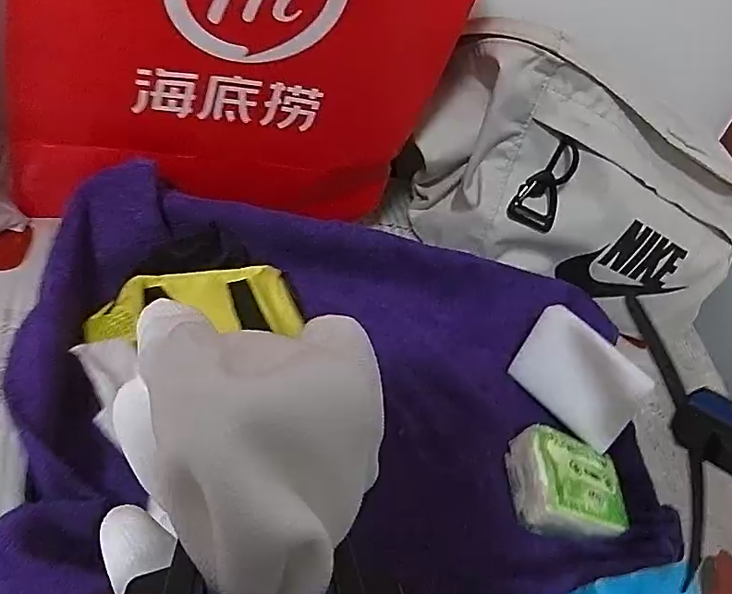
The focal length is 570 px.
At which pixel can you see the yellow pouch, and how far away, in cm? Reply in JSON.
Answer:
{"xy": [220, 299], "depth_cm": 27.3}

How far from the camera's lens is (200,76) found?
257 millimetres

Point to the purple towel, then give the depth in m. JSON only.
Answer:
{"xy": [456, 334], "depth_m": 0.352}

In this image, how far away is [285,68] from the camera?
0.880 ft

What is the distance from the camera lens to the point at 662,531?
27.7cm

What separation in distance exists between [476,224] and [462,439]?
0.468ft

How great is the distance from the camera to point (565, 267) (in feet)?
1.272

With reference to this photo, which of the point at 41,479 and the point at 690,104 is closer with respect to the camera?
the point at 41,479

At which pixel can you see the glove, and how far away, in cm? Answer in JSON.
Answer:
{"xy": [262, 445], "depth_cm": 8.7}

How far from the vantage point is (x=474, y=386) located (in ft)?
1.077

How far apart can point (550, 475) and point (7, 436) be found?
0.262 metres

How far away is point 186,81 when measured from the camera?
25.7 cm

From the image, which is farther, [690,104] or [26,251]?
[690,104]

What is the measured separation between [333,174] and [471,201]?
3.75 inches

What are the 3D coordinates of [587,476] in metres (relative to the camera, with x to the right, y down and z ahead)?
(0.125, 0.092, 0.285)

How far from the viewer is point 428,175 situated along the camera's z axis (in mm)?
383

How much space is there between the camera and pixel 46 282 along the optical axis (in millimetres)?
224

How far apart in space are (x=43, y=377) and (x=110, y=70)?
151 mm

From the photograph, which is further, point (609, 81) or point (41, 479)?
point (609, 81)

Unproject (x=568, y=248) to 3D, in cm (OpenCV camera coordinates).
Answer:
(14.0, -3.6, 37.3)
